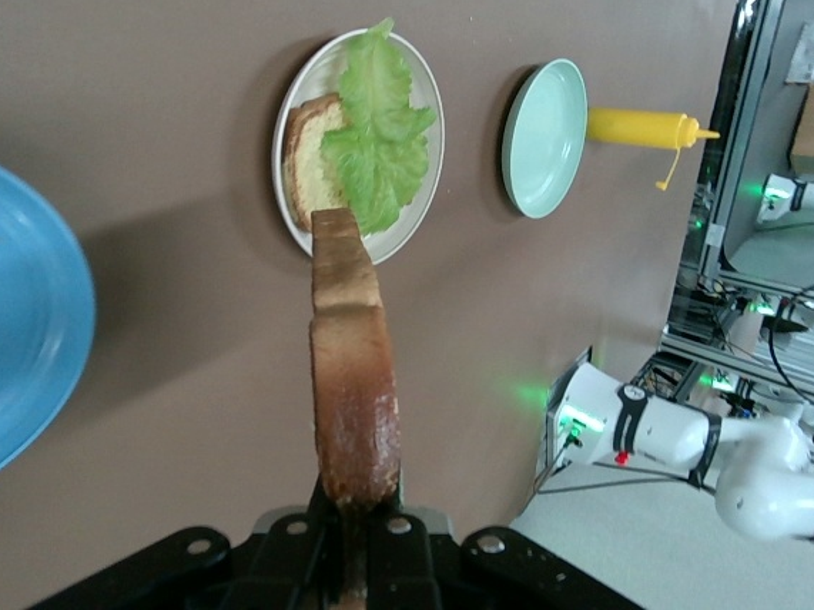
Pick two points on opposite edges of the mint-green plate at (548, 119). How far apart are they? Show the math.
Physical size ≈ 19.9 cm
Edge pixels: (528, 215), (560, 58)
Size in the image = √((560 − 528)² + (215 − 58)²) = 160 px
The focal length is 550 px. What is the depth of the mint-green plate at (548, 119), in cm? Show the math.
Depth = focal length × physical size ÷ size in the image = 550 × 19.9 ÷ 160 = 68.4 cm
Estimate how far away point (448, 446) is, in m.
0.78
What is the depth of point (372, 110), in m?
0.44
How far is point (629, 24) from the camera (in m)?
0.88
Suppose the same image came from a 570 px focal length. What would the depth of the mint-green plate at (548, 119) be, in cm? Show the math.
Depth = focal length × physical size ÷ size in the image = 570 × 19.9 ÷ 160 = 70.9 cm
